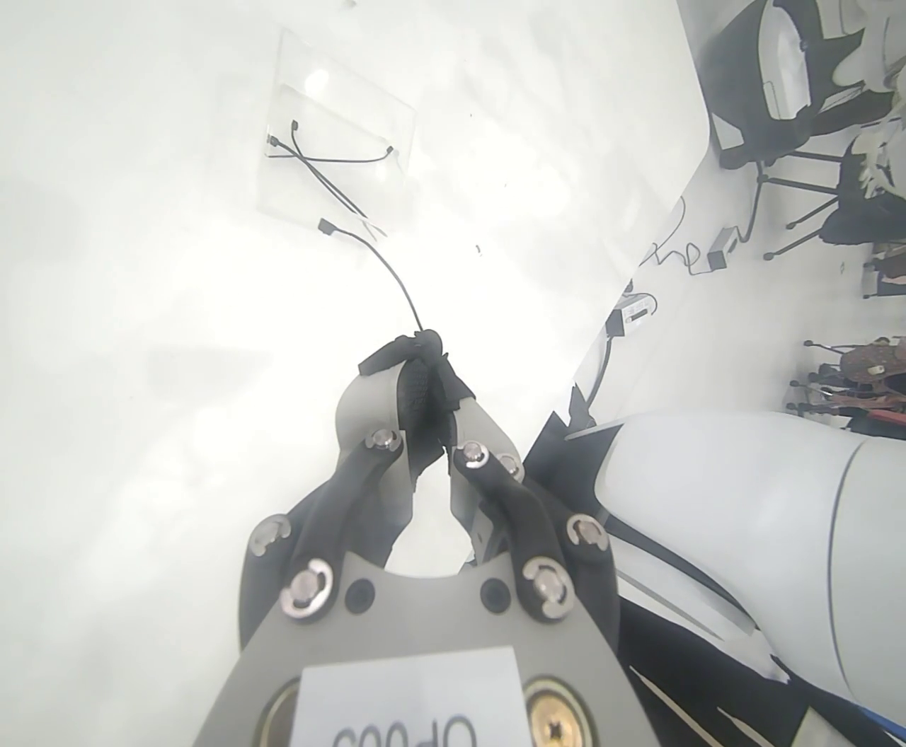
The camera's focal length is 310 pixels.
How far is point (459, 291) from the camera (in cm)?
31.5
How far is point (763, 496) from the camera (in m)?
0.291
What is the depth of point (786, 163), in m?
2.221
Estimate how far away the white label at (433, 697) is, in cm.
4.7
